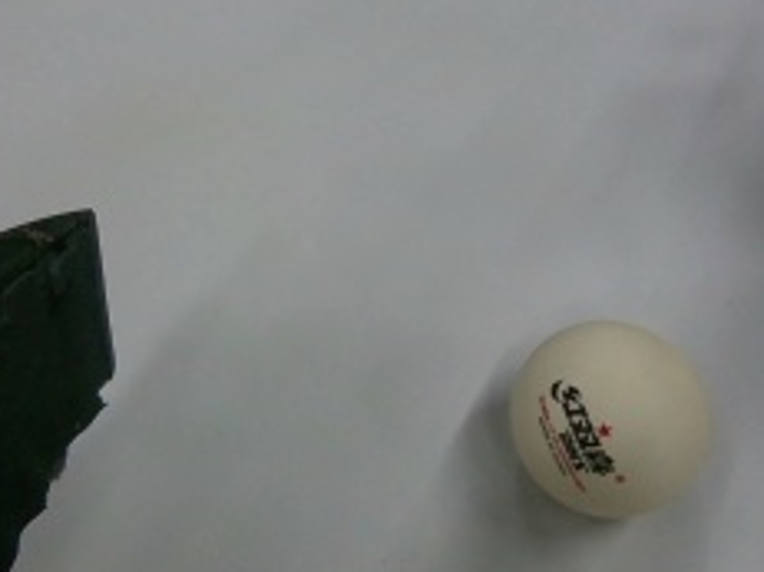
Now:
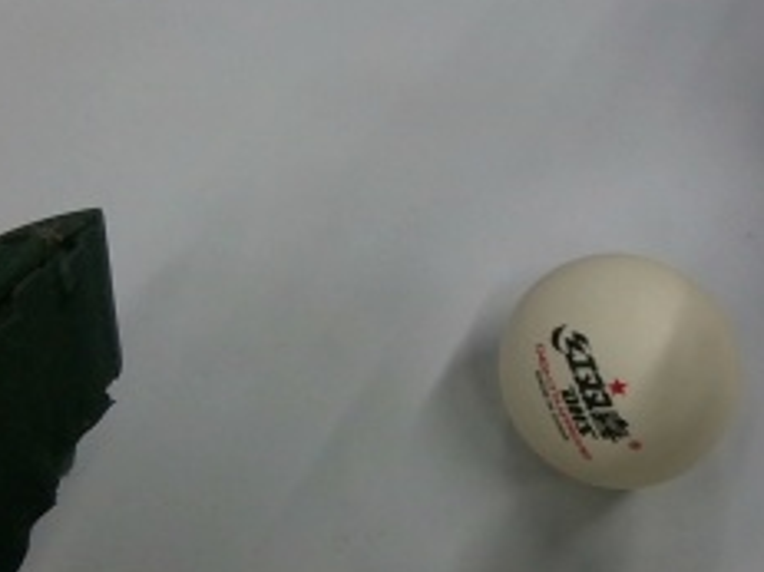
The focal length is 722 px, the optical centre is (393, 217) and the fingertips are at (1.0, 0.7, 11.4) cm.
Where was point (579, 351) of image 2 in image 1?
[573, 400]
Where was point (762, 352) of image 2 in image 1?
[740, 403]
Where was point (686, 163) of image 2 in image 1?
[674, 240]
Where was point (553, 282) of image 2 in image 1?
[553, 344]
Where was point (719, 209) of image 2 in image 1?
[703, 280]
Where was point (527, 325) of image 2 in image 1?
[532, 381]
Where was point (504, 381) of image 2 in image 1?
[514, 428]
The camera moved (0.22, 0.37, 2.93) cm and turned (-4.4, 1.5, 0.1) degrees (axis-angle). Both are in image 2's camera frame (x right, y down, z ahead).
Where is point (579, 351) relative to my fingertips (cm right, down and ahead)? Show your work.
In image 1: (573, 400)
Lens distortion: small
Without the rotation = (573, 400) rotated by (4.4, -1.5, -0.1) degrees = (551, 341)
Parallax in x = 551 - 579 = -28 px
Pixels from centre = 551 - 393 = 158 px
Depth = (focal length * move right - pixels from centre * move ahead) / parallax = (722 * 0.22 - 158 * 2.93) / (-28) = (158.84 - 462.94) / (-28) = -304.1 / (-28) = 10.9 cm
Right of the camera = (x - centre x) * depth / focal length = (579 - 393) * 10.9 / 722 = 2.8 cm
Down from the camera = (y - centre y) * depth / focal length = (351 - 217) * 10.9 / 722 = 2.0 cm
Offset = (right, down, depth) - fingertips = (2.8, 2.0, 10.9) - (1.0, 0.7, 11.4) = (1.8, 1.3, -0.5) cm
Between the fingers? maybe
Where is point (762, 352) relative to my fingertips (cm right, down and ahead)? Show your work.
In image 1: (740, 403)
Lens distortion: small
Without the rotation = (740, 403) rotated by (4.4, -1.5, -0.1) degrees = (712, 342)
Parallax in x = 712 - 762 = -50 px
Pixels from centre = 712 - 393 = 319 px
Depth = (focal length * move right - pixels from centre * move ahead) / parallax = (722 * 0.22 - 319 * 2.93) / (-50) = (158.84 - 934.67) / (-50) = -775.83 / (-50) = 15.5 cm
Right of the camera = (x - centre x) * depth / focal length = (762 - 393) * 15.5 / 722 = 7.9 cm
Down from the camera = (y - centre y) * depth / focal length = (352 - 217) * 15.5 / 722 = 2.9 cm
Offset = (right, down, depth) - fingertips = (7.9, 2.9, 15.5) - (1.0, 0.7, 11.4) = (6.9, 2.2, 4.1) cm
Between the fingers? no
